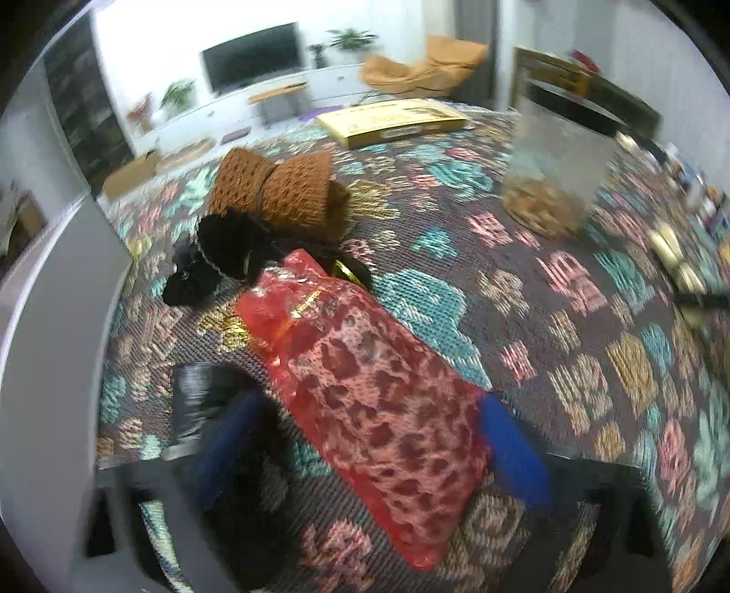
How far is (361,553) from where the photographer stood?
9.4cm

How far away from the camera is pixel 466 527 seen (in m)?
0.096

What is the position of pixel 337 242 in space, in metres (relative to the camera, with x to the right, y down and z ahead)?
(-0.023, -0.050, 0.195)

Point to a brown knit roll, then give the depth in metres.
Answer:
(278, 192), 0.170 metres

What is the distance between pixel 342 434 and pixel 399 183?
0.738 ft

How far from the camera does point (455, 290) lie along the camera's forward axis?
6.66 inches

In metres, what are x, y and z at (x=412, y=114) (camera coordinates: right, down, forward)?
(0.060, -0.275, 0.316)

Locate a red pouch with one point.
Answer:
(365, 388)

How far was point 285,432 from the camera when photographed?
0.129 meters

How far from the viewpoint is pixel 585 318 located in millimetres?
150

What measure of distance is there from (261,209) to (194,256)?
57 mm

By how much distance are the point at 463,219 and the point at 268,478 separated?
0.221m

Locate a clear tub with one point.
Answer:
(557, 169)

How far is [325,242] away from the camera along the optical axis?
0.187m

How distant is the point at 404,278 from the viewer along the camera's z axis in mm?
177

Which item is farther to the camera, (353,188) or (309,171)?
(353,188)

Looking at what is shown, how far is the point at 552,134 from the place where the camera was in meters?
0.138

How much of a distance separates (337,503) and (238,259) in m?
0.147

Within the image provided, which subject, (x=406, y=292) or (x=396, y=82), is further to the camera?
(x=396, y=82)

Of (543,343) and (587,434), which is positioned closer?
(587,434)
